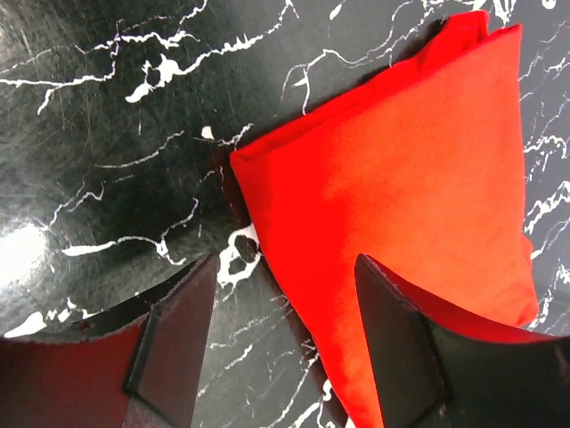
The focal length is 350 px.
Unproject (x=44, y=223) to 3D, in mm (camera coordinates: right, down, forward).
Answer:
(-97, 2, 137)

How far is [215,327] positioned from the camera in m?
0.186

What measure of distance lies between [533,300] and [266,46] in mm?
298

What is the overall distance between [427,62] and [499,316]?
0.213 m

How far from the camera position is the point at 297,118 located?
7.25 inches

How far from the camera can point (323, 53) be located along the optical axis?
0.184 m

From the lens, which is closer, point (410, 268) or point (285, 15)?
point (285, 15)

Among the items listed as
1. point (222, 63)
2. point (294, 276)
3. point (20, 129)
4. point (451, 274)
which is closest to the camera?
point (20, 129)

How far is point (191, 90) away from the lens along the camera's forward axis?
6.09 inches

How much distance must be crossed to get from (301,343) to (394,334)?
0.133 metres

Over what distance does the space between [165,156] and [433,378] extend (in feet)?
0.439

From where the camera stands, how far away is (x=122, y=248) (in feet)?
0.505

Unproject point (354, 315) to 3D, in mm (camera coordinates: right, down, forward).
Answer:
(37, 54, 195)

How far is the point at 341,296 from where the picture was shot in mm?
190

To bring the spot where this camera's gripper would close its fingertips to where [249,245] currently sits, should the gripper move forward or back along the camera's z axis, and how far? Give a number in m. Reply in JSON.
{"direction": "forward", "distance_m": 0.037}

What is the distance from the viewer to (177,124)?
0.509 ft

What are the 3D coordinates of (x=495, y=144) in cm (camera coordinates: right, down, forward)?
(13.8, -4.9, 23.0)

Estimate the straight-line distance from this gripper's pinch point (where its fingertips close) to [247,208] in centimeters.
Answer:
4.4

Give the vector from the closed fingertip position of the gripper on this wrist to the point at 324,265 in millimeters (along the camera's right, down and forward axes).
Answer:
(20, 5, 32)

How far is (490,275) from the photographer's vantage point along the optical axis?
267 mm

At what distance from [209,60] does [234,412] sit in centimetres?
19.2

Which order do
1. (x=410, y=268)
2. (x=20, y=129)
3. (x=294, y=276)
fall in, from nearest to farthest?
1. (x=20, y=129)
2. (x=294, y=276)
3. (x=410, y=268)

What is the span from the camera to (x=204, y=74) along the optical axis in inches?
6.15

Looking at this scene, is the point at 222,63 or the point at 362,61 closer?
the point at 222,63

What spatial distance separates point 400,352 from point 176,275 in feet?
0.242

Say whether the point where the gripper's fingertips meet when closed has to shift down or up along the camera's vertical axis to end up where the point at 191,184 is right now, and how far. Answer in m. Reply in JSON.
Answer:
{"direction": "up", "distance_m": 0.035}

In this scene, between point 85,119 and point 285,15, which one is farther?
point 285,15
